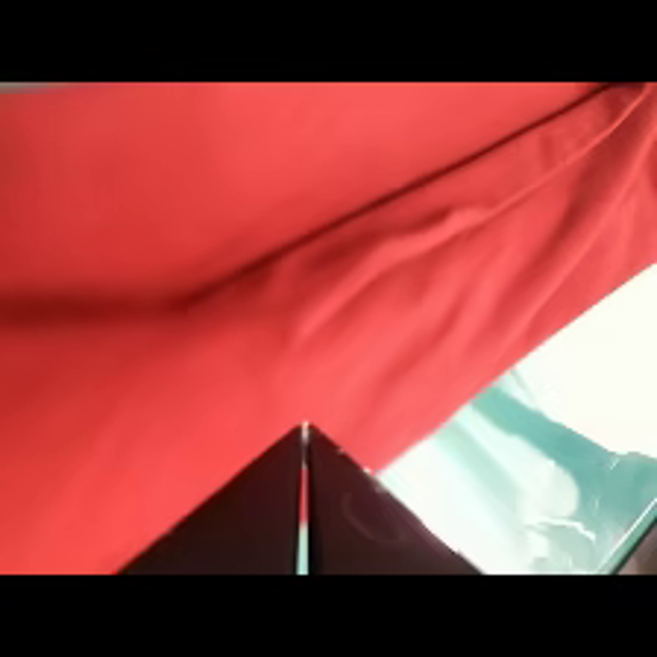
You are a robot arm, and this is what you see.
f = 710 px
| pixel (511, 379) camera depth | 16.7 inches |
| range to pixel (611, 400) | 19.8 inches |
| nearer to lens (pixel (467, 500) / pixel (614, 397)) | pixel (467, 500) |
